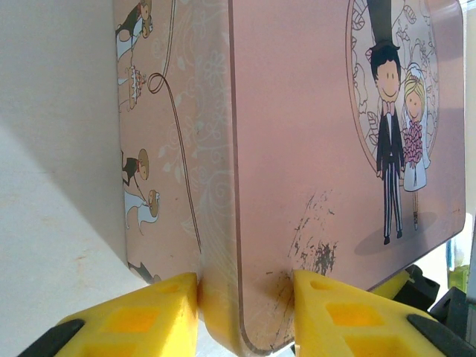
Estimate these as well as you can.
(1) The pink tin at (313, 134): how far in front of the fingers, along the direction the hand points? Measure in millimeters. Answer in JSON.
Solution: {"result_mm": 28}
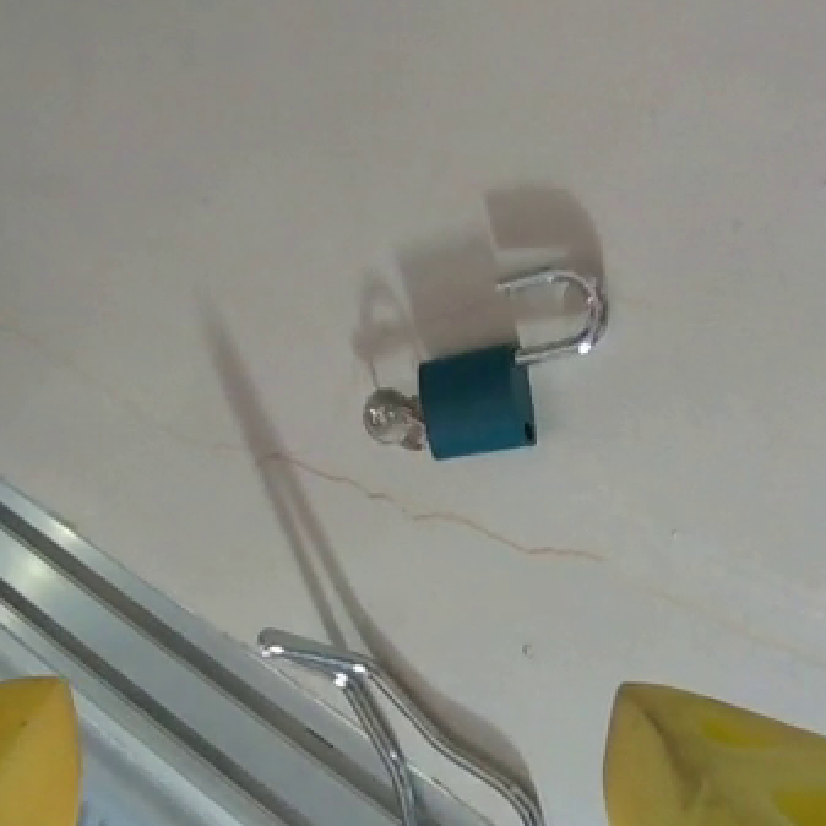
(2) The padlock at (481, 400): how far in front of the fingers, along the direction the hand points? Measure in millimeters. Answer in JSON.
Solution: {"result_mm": 130}
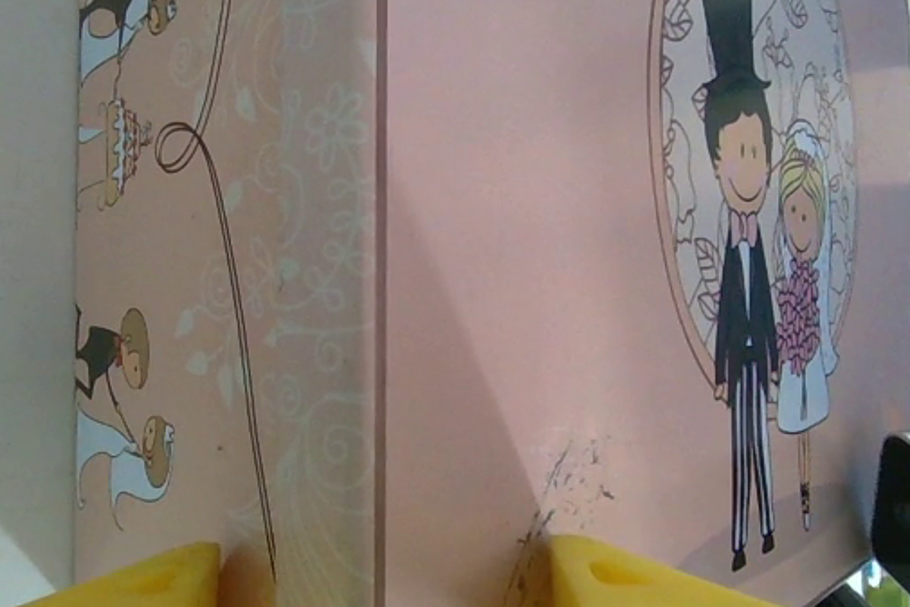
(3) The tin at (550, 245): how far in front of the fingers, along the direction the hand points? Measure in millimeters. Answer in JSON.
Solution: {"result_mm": 21}
